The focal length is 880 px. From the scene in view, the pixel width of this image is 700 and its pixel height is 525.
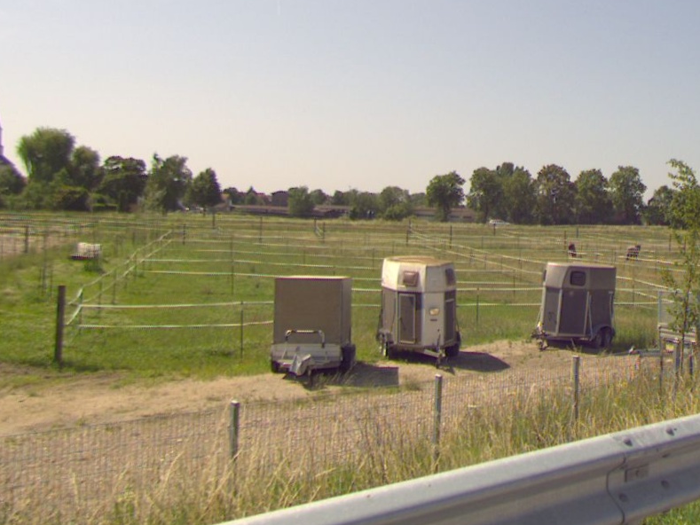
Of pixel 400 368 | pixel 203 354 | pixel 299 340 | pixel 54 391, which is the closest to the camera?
pixel 54 391

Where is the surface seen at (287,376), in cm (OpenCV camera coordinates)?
(-138, 264, 2220)

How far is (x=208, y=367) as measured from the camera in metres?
23.3

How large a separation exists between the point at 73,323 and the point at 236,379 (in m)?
11.1

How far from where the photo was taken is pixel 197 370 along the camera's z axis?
22.8 meters

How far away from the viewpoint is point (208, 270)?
166 ft

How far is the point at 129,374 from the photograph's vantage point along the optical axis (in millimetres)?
22631

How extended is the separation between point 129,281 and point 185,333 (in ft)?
54.8

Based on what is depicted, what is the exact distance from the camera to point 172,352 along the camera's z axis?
26.2 meters

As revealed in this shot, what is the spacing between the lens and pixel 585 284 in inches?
1107

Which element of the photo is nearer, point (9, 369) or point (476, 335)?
point (9, 369)

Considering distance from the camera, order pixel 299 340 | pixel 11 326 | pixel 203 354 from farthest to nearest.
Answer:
pixel 11 326 > pixel 203 354 > pixel 299 340

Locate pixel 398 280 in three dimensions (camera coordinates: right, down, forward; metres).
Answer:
(1.45, 0.50, 25.10)

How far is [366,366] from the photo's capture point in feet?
79.3

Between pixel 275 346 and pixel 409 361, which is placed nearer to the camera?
pixel 275 346

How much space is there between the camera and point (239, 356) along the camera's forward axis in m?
26.1

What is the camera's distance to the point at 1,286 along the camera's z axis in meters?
39.4

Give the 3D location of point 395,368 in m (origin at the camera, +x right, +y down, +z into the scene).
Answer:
(1.27, 2.69, 23.63)

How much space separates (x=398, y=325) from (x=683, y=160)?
11.9 m

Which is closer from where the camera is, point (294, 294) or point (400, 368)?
point (294, 294)

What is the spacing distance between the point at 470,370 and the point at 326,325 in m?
4.14

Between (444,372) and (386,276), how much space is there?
15.5 ft

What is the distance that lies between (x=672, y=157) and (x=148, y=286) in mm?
32719
